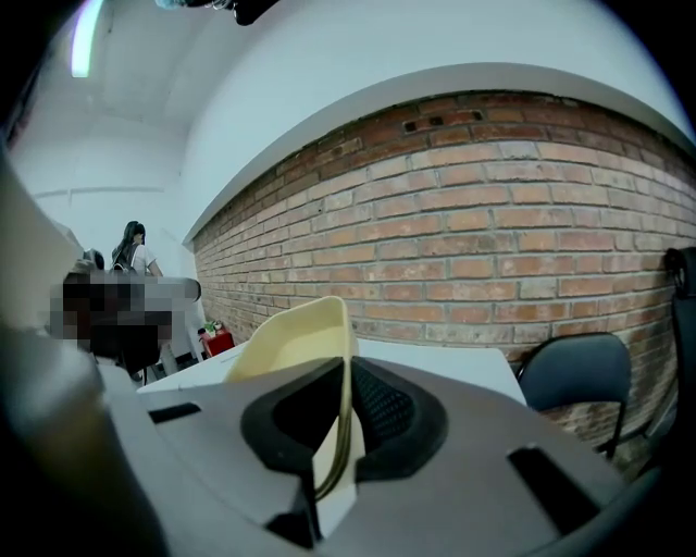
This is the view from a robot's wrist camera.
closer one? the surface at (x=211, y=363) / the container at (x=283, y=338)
The container at (x=283, y=338)

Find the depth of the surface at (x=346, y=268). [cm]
51.0 centimetres

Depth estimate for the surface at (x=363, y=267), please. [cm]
48.0 centimetres

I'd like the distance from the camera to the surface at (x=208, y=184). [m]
0.732 metres

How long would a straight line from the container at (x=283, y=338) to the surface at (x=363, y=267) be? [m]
0.339 metres

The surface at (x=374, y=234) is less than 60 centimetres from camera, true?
Yep

